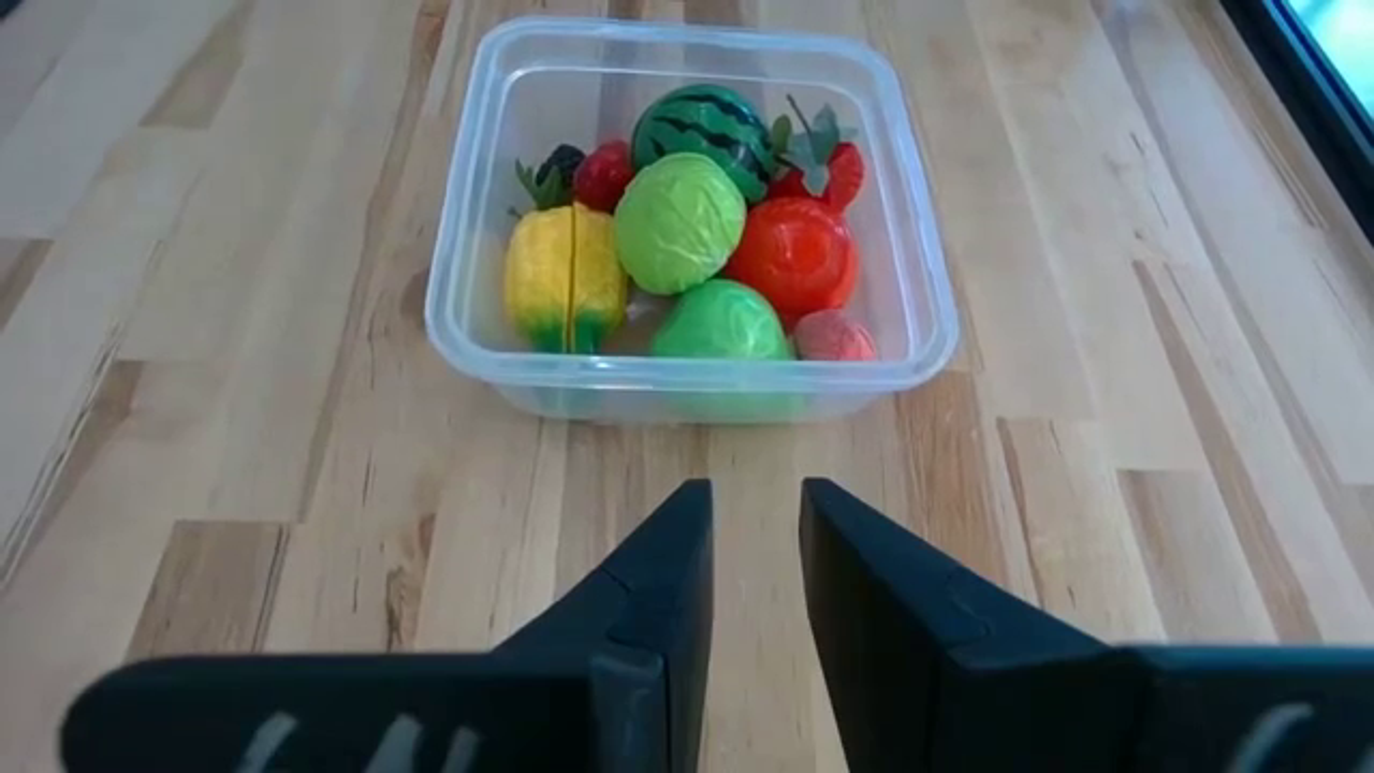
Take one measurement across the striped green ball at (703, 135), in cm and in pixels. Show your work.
Actual size ~ 5.7 cm
Edges: (641, 117), (775, 156)
Size in pixels = sqrt((775 - 641)**2 + (156 - 117)**2) = 140 px
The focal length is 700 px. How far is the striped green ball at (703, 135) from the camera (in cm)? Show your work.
Distance from the camera = focal length * actual size / size in pixels = 700 * 5.7 / 140 = 28.5 cm
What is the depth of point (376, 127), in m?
0.346
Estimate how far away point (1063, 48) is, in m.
0.440
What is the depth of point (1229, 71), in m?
0.445
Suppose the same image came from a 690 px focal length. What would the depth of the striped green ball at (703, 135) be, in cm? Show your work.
Distance from the camera = focal length * actual size / size in pixels = 690 * 5.7 / 140 = 28.1 cm
